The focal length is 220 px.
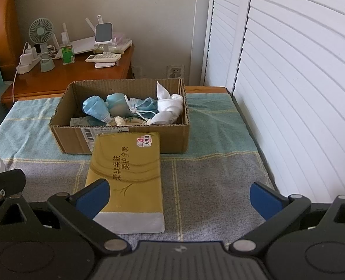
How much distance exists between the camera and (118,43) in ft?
2.669

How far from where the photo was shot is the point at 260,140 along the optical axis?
0.387 metres

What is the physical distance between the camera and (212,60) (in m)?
0.848

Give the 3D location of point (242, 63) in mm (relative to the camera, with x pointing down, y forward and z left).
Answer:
(-170, 449, -157)

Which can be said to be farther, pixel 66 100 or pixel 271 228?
pixel 66 100

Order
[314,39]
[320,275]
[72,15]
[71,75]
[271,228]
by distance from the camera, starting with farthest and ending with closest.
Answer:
[72,15] > [71,75] > [314,39] > [271,228] > [320,275]

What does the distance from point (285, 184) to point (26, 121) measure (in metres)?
0.539

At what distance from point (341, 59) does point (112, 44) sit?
80.6cm

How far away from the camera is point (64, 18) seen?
79.5 cm

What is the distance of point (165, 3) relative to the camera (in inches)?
32.00

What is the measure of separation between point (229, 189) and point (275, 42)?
0.246 m

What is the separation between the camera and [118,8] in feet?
2.651

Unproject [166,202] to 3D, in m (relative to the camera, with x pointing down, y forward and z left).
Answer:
(0.089, 0.300, 0.009)

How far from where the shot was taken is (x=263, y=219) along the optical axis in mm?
273

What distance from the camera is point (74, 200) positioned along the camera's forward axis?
91mm

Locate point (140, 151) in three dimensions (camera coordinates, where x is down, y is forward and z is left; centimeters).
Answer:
(1.5, 28.8, 4.2)

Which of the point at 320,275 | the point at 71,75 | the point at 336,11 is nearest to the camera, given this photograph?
the point at 320,275

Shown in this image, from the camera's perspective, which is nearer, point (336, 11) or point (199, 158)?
point (336, 11)

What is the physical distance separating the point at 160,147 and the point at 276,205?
261mm

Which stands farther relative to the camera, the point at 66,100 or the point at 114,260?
the point at 66,100

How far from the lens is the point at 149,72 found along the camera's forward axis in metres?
1.049

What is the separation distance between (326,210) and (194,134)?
32.6 cm

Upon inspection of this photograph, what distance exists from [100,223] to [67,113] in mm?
233
